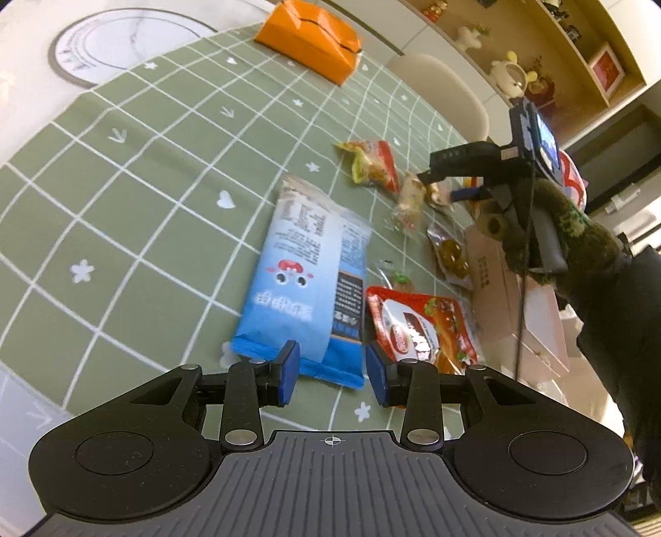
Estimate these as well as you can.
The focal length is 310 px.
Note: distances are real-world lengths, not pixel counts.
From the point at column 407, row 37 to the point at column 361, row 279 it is 126.8cm.
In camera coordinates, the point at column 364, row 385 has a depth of 21.0cm.
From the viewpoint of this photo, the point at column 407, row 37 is 97.6cm away.
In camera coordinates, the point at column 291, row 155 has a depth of 27.3cm.
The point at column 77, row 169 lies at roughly 14.2cm from the camera.
